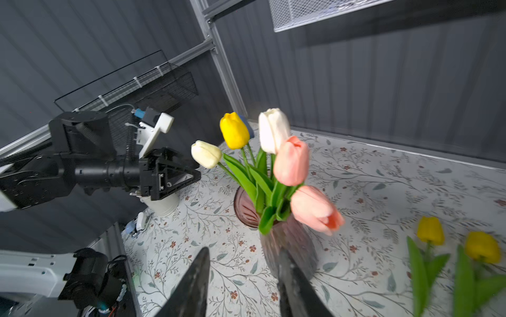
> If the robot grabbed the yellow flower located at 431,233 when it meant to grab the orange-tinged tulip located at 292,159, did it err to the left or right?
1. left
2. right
2. right
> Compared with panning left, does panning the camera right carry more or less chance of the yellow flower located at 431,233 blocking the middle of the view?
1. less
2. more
2. more
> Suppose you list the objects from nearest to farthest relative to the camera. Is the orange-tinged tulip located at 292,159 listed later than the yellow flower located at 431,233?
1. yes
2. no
2. no
